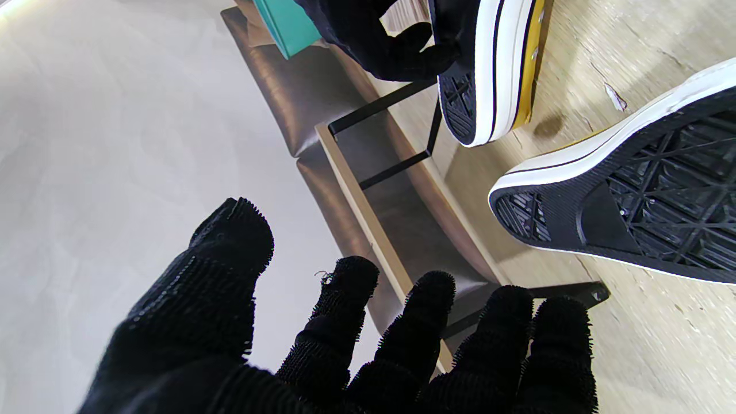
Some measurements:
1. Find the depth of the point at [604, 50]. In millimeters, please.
180 mm.
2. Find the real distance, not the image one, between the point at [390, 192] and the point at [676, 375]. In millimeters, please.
445 mm.
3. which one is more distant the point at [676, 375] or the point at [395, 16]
The point at [395, 16].
